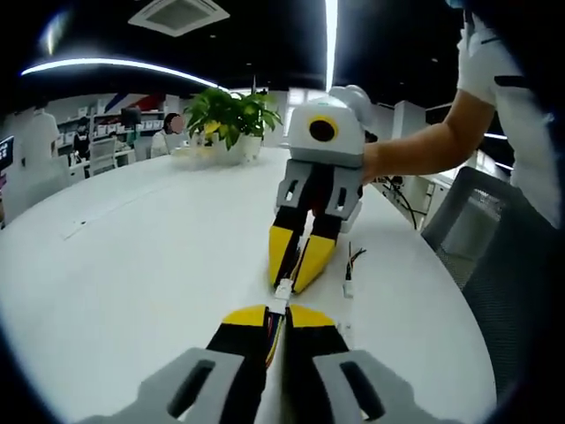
Question: How much depth separates the spot at pixel (219, 185) from the spot at pixel (162, 99)?
A) 393.1 centimeters
B) 711.6 centimeters
Answer: A

Question: What is the depth value of the spot at pixel (372, 193)?
A) 106.4 centimeters
B) 51.2 centimeters
Answer: B

Question: Which is at less depth: the spot at pixel (408, 188) or the spot at pixel (243, 267)?
A) the spot at pixel (243, 267)
B) the spot at pixel (408, 188)
Answer: A

